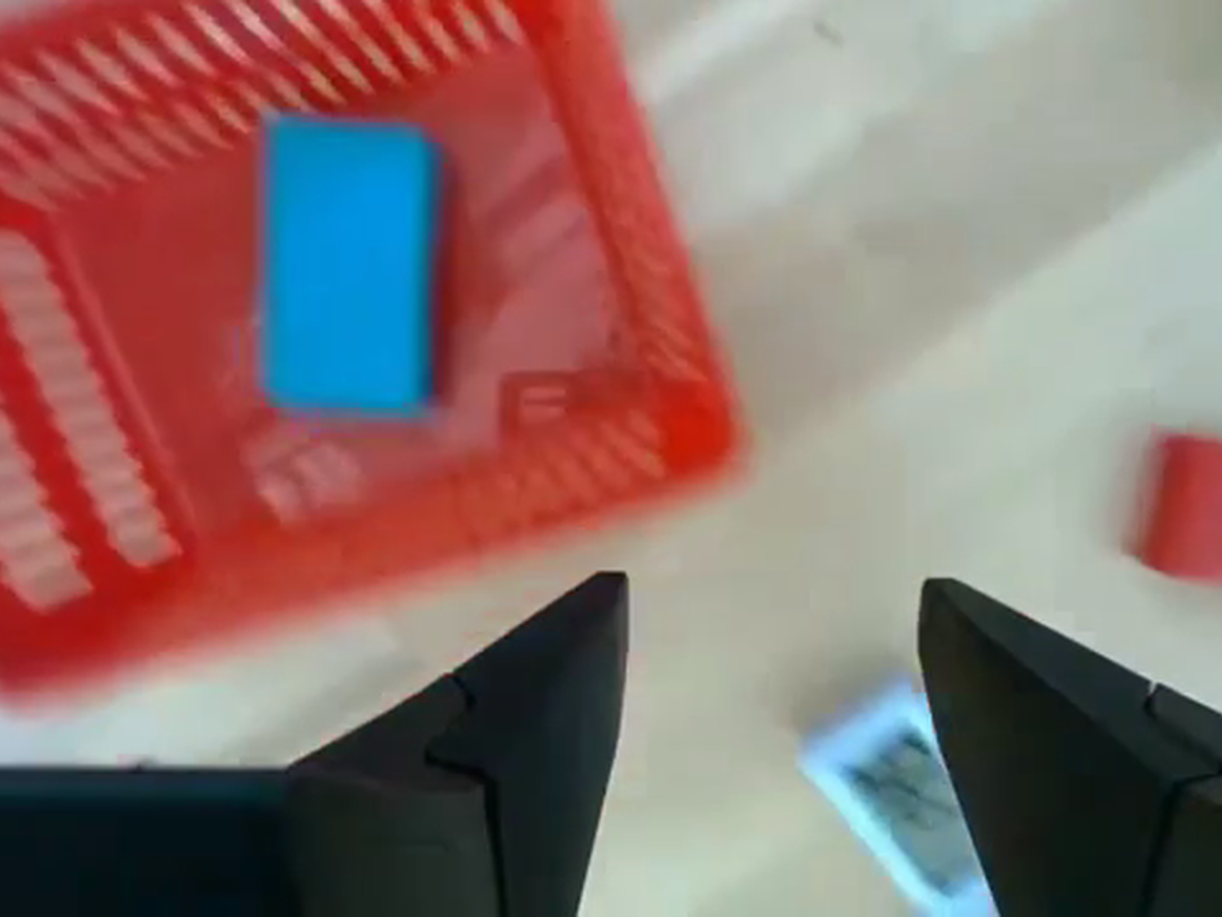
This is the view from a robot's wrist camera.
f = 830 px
Does the blue block at (350, 169) measure less than 60 millimeters from side to side? Return a boolean.
Answer: true
The blue block at (350, 169), length end to end? Roughly is fine.
Answer: 62 millimeters
What distance is the basket at (131, 518) from the camera at? Roughly is fine.
Answer: 188 millimeters
